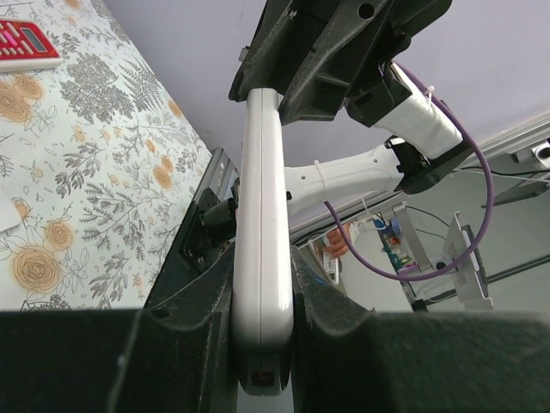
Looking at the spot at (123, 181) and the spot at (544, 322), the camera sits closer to the spot at (544, 322).
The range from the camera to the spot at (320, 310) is 8.0 centimetres.
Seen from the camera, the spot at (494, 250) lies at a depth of 318.9 centimetres.
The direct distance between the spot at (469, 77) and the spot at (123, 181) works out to 70.4 centimetres.
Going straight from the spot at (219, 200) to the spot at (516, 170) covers 68.9 centimetres.
